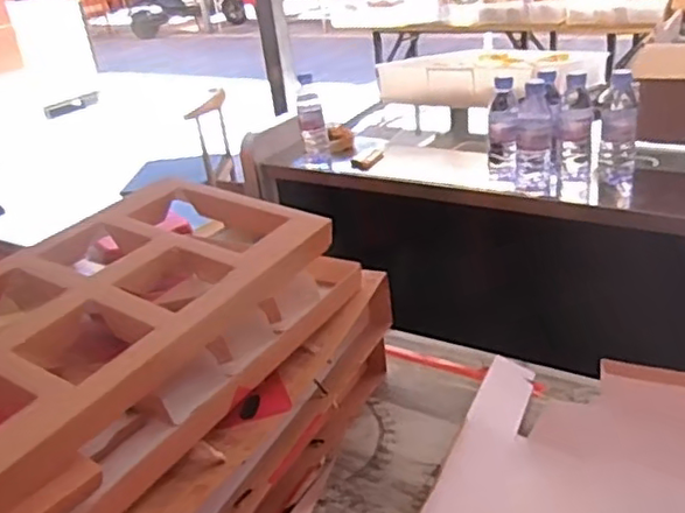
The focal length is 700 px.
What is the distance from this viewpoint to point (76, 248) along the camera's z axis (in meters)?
0.768

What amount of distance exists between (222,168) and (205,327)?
7.157ft

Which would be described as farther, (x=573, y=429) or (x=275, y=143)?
(x=275, y=143)

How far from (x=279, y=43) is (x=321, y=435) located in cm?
227.1

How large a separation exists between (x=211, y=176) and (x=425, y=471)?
2156 mm

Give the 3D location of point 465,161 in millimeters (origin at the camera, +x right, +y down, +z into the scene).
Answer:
(236, -183, 1351)

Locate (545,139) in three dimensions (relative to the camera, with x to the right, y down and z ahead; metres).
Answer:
(0.346, -0.200, 1.197)

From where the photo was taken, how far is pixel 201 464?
619mm

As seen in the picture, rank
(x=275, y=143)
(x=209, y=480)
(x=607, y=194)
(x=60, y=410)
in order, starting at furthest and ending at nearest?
(x=275, y=143), (x=607, y=194), (x=209, y=480), (x=60, y=410)

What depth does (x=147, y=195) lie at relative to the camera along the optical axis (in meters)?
0.854

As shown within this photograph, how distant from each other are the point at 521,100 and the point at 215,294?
74.5 centimetres

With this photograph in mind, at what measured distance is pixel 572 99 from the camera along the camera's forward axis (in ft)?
3.758

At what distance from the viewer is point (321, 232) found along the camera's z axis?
76.4 centimetres

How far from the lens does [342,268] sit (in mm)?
830

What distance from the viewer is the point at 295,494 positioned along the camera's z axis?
75.7 cm

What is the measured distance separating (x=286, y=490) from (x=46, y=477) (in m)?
0.297

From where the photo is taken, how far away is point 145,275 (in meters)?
0.724

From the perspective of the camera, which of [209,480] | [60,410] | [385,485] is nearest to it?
[60,410]

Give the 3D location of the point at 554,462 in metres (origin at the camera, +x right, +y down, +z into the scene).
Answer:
(0.233, 0.226, 0.769)

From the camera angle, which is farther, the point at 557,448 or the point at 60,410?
the point at 557,448

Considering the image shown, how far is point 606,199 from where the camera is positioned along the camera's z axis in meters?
1.211

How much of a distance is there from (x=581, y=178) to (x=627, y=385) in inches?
21.35
